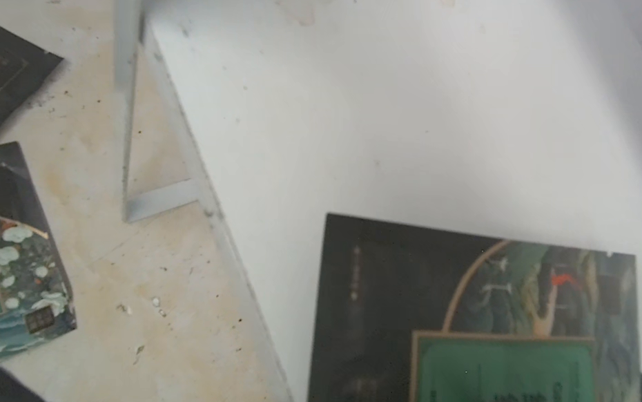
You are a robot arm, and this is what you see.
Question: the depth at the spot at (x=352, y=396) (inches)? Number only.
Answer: 3.4

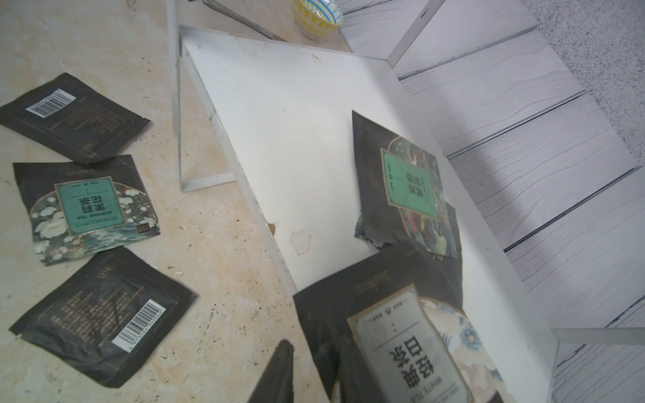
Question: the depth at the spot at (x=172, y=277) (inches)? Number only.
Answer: 8.4

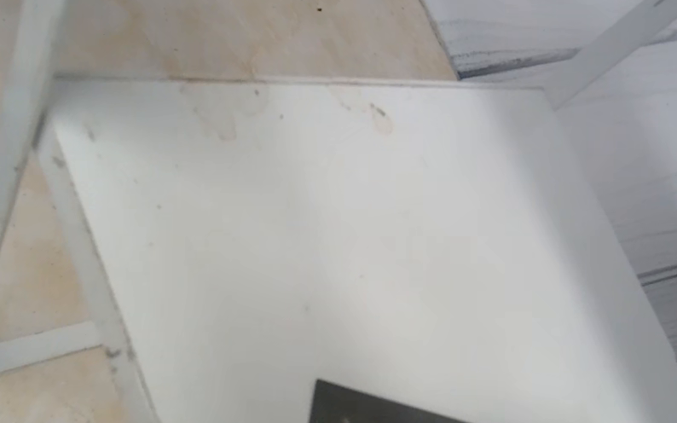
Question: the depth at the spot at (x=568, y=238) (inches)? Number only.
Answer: 7.9

